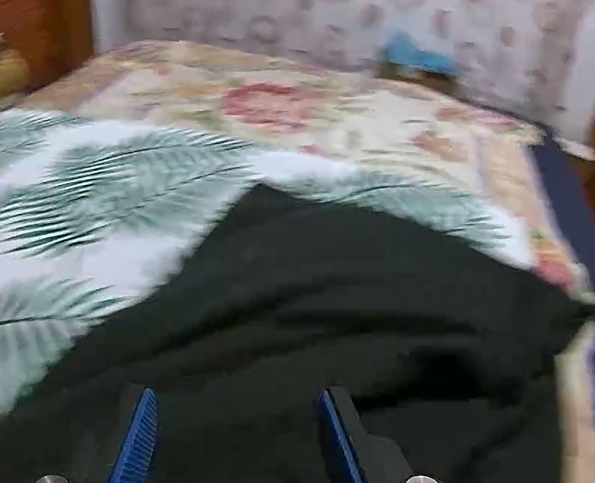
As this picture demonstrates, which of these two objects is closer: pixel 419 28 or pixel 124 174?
pixel 124 174

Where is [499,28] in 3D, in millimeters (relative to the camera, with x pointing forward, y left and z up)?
(1726, -857, 890)

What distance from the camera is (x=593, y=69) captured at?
5.575ft

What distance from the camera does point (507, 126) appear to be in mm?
1302

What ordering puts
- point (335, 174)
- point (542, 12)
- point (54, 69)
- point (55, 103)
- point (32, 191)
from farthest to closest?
point (542, 12) → point (54, 69) → point (55, 103) → point (335, 174) → point (32, 191)

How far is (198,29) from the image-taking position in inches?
80.67

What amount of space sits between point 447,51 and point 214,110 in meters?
1.223

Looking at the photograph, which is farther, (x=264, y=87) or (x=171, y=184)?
(x=264, y=87)

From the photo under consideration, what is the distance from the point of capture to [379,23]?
1871mm

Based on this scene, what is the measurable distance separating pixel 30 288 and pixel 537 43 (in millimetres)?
2058

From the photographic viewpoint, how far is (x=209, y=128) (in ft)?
3.377

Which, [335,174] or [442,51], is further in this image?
[442,51]

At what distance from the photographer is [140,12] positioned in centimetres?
204.8

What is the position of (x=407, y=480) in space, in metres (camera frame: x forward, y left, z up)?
(0.076, -0.021, -0.041)

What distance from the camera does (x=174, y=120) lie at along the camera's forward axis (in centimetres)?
104.3

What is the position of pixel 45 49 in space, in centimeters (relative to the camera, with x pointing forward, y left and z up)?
(116.5, 69.9, 57.7)

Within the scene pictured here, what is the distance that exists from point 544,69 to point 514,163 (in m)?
0.972

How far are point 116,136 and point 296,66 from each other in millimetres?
1105

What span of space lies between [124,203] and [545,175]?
1100mm

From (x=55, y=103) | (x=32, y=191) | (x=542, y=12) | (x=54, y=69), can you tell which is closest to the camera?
(x=32, y=191)

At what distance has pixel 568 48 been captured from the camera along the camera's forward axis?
1668mm

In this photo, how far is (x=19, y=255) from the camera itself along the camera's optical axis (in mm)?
269

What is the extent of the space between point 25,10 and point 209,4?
1.083m
